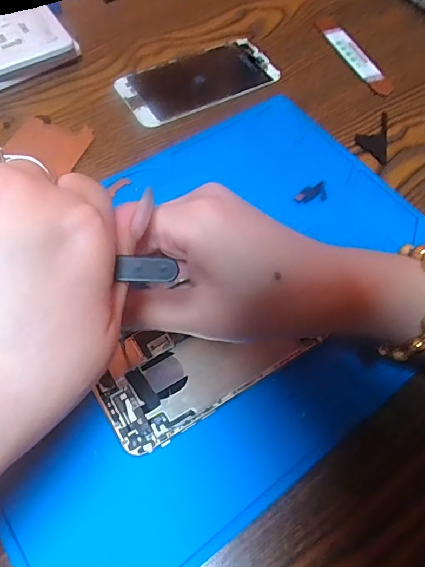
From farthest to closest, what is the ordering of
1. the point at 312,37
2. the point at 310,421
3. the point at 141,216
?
the point at 312,37 → the point at 310,421 → the point at 141,216

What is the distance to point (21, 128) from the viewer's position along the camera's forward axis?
0.332 meters

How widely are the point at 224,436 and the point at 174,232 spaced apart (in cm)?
11.9

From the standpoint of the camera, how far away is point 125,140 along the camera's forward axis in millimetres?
332

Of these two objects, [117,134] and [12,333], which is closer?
[12,333]

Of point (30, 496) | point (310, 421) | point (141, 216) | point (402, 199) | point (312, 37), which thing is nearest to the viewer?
point (141, 216)

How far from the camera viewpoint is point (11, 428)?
4.01 inches

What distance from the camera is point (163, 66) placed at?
0.374 meters

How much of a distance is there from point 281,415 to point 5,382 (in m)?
0.171

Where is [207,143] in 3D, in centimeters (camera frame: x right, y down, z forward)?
(-0.4, -11.0, 33.6)

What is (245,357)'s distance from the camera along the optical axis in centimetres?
25.1

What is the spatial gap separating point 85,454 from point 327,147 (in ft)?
0.900

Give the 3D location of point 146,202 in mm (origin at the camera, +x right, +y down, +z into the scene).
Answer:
(-25, -31, 161)

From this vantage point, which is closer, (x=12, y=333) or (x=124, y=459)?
(x=12, y=333)

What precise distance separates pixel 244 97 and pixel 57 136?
0.515ft

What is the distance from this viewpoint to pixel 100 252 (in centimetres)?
12.3

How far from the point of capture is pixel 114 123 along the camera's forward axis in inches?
13.39

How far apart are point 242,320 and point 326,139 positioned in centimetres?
21.9

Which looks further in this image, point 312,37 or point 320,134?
point 312,37

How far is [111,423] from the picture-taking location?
22.6cm

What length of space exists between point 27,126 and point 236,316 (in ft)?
0.835

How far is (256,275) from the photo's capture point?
0.571ft

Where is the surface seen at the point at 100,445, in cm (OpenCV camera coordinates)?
(-5.8, 8.4, 22.3)
